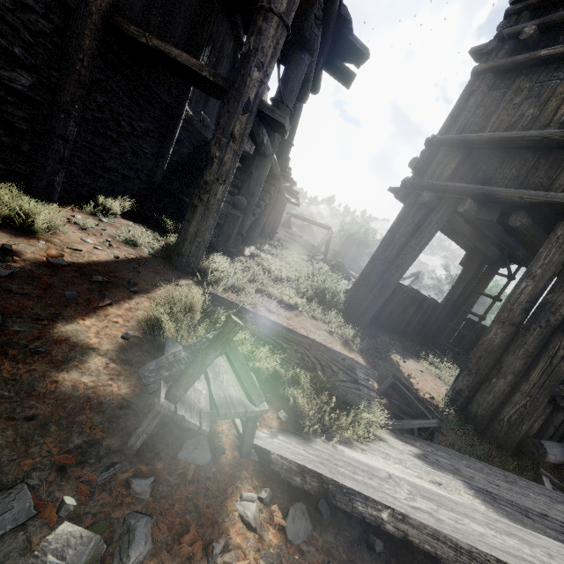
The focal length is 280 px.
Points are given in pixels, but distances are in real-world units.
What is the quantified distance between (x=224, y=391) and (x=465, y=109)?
6299 mm

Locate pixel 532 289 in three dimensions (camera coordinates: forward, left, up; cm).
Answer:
(347, -309, -9)

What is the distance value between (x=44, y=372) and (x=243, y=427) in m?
1.08

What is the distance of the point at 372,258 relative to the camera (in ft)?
18.9

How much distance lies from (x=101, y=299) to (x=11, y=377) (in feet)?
3.46

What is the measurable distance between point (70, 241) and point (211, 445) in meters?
2.83

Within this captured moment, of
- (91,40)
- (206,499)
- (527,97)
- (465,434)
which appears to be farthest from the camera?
(527,97)

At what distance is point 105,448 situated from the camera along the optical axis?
1.25 metres

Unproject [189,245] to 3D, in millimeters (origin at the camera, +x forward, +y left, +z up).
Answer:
(3832, 1263, 497)

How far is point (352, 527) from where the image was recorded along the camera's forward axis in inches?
57.1

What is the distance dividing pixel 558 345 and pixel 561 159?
2.52 metres

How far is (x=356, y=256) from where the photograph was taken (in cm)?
3984

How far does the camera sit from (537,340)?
3.30m

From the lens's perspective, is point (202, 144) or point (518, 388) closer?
point (518, 388)

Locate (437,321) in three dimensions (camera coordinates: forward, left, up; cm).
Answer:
(744, -410, -103)

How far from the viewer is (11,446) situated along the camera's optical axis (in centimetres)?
111

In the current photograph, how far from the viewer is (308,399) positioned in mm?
2127

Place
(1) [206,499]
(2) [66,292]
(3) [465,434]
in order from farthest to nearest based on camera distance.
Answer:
(3) [465,434], (2) [66,292], (1) [206,499]

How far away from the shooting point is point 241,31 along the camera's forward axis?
23.4 feet

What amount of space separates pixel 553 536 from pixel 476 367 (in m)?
2.63

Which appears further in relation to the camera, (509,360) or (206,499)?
(509,360)

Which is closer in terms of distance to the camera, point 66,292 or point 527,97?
point 66,292

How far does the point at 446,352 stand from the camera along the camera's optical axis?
24.6ft
